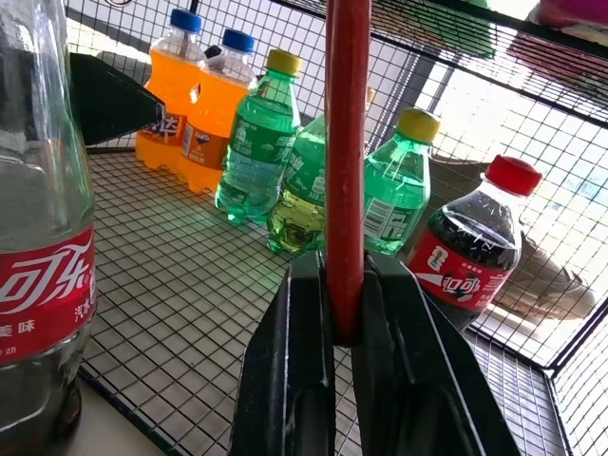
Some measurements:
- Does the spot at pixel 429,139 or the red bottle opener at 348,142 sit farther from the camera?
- the spot at pixel 429,139
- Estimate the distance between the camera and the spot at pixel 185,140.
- 37.5 cm
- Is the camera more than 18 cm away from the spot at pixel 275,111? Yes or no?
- yes
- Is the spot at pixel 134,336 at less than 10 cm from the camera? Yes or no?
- no
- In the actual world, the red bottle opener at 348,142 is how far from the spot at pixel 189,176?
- 34.2 cm
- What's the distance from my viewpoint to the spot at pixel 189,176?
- 38.7 cm
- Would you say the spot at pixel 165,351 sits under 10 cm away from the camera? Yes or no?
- no
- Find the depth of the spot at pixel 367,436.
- 6.7 cm
